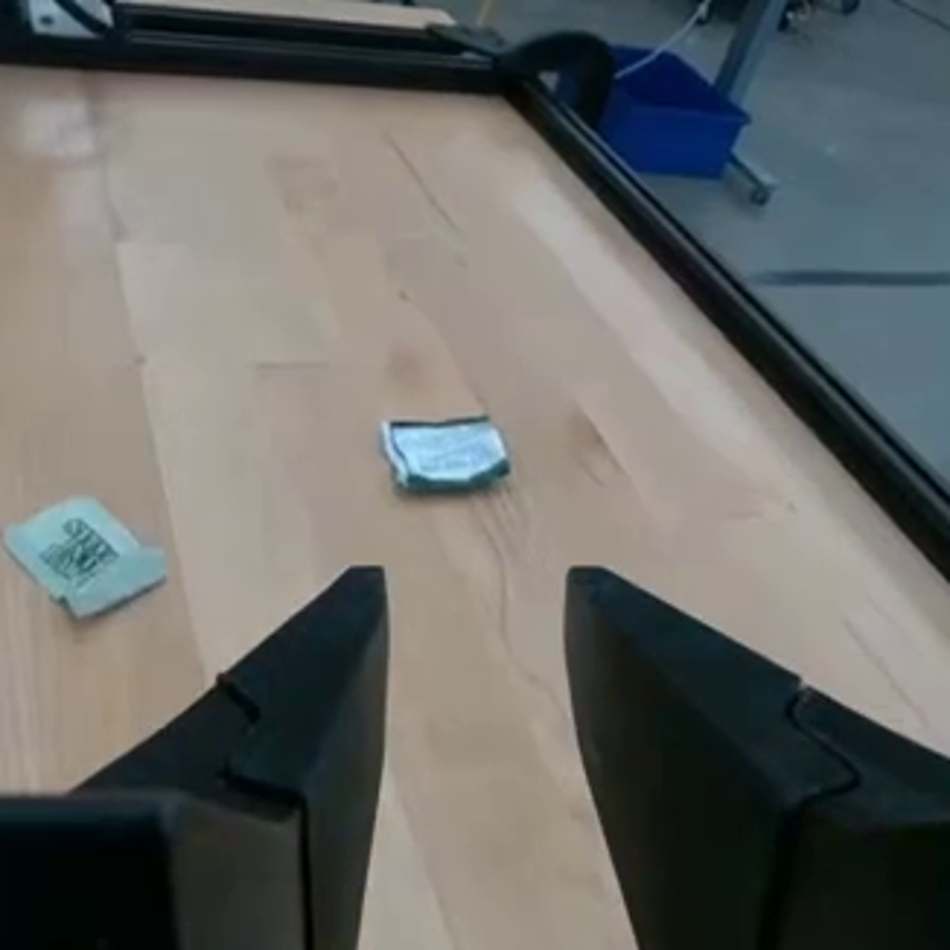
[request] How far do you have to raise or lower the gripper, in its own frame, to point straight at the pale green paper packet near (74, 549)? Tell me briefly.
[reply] Shift 8.3 cm down.
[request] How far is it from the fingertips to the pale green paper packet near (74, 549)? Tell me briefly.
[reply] Looks like 22.4 cm.
